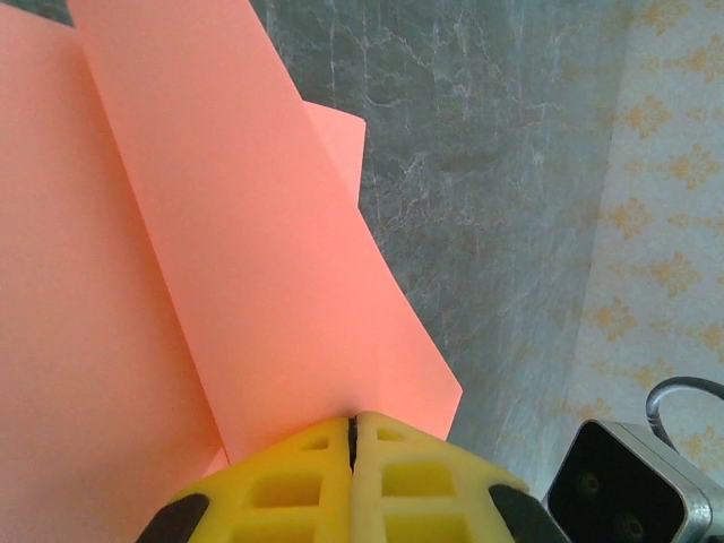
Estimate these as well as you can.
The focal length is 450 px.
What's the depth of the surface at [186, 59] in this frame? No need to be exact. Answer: 3 inches.
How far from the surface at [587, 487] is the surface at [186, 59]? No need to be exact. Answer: 7 inches.
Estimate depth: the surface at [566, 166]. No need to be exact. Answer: 14 inches.
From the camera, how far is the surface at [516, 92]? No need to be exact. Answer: 9 inches.
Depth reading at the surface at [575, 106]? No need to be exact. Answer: 14 inches.
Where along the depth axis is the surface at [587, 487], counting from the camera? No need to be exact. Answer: 6 inches.
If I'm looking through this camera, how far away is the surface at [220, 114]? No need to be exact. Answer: 3 inches.
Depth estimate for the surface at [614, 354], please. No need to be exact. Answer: 24 inches.
